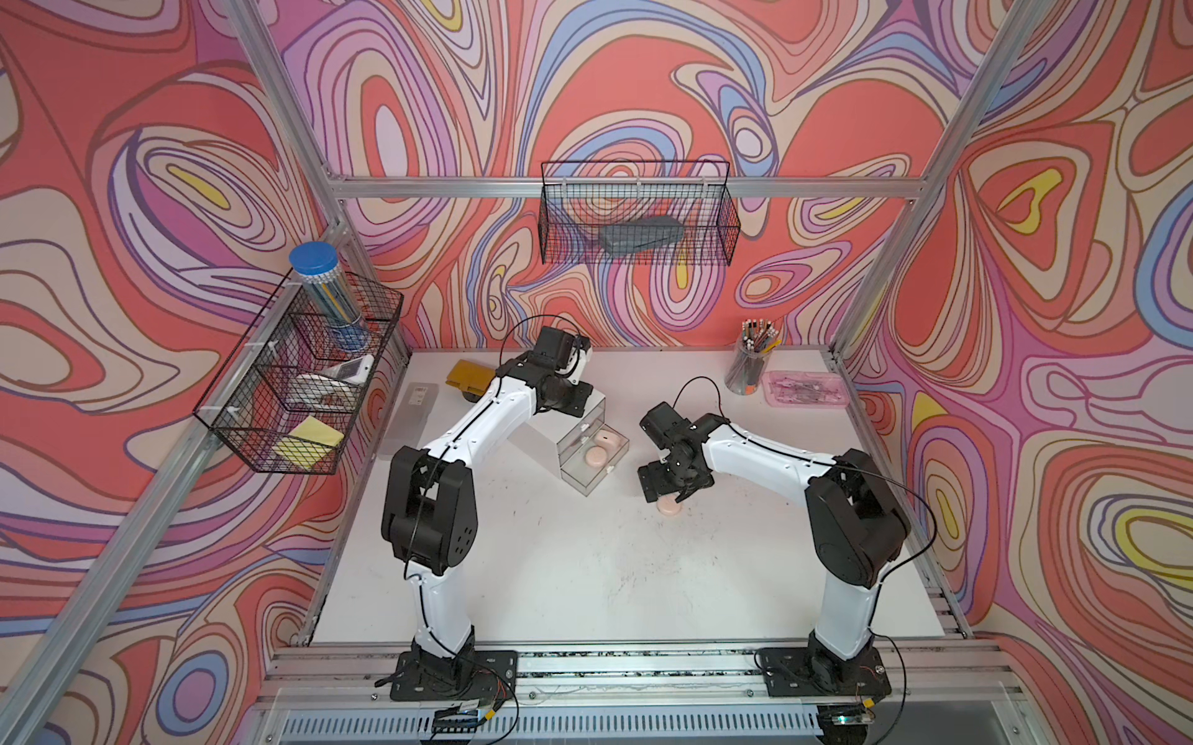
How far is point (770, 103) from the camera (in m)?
0.828
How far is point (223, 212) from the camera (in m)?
0.674
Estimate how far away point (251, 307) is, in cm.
71.9
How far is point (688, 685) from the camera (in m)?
0.744
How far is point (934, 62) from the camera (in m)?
0.771
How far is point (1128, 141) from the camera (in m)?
0.578
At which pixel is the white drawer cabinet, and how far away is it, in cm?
(550, 433), 88.2 cm
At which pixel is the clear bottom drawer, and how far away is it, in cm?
(586, 456), 99.7 cm
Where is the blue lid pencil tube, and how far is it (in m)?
(317, 264), 0.709 m
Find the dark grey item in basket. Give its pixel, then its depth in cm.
(639, 233), 90.0 cm
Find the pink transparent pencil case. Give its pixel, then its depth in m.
(781, 388), 1.139 m
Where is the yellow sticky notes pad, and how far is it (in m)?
(312, 442), 0.641 m
